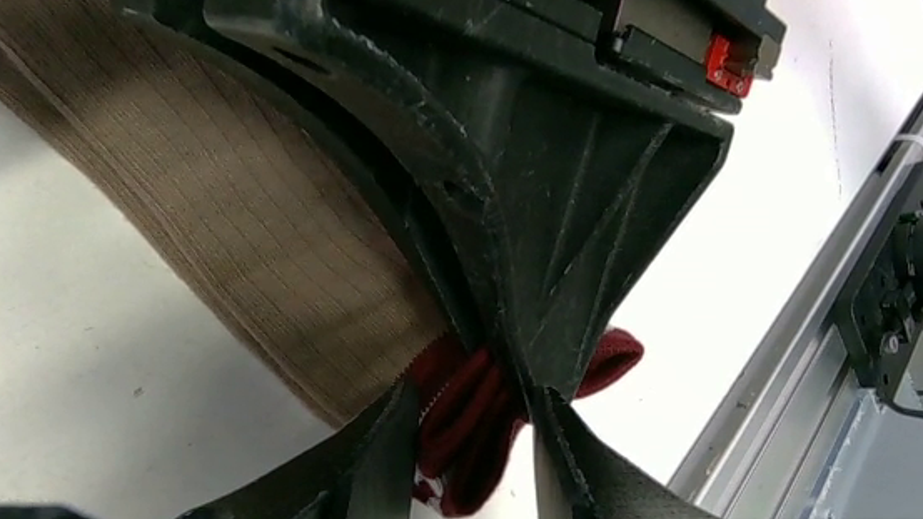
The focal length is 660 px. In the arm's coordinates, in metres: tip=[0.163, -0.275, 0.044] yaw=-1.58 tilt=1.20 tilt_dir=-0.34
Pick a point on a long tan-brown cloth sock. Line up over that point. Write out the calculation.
Long tan-brown cloth sock: pixel (232, 194)
Where the gripper would land: (474, 397)
Error right in the image ≈ -0.047 m
Error up in the image ≈ 0.047 m
Image right, in the arm's axes = (cos(yaw), sin(yaw)) = (cos(-1.58), sin(-1.58)) = (-0.009, -1.000)
Image up, in the arm's axes = (-sin(yaw), cos(yaw)) = (1.000, -0.009)
Move = error right × image right + error up × image up = -0.047 × (-0.009, -1.000) + 0.047 × (1.000, -0.009) = (0.047, 0.047) m
New position = tip + move = (0.163, -0.275) + (0.047, 0.047) = (0.210, -0.228) m
Distance to move = √(0.047² + 0.047²) = 0.066 m
Already lined up (within 0.02 m)? 0.066 ≥ 0.02, so no
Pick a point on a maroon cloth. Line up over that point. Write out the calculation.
Maroon cloth: pixel (474, 416)
Where the gripper would land: (474, 397)
Error right in the image ≈ -0.002 m
Error up in the image ≈ -0.004 m
Image right, in the arm's axes = (cos(yaw), sin(yaw)) = (cos(-1.58), sin(-1.58)) = (-0.009, -1.000)
Image up, in the arm's axes = (-sin(yaw), cos(yaw)) = (1.000, -0.009)
Move = error right × image right + error up × image up = -0.002 × (-0.009, -1.000) + (-0.004) × (1.000, -0.009) = (-0.004, 0.002) m
New position = tip + move = (0.163, -0.275) + (-0.004, 0.002) = (0.159, -0.273) m
Distance to move = √((-0.004)² + 0.002²) = 0.004 m
Already lined up (within 0.02 m)? 0.004 < 0.02, so yes
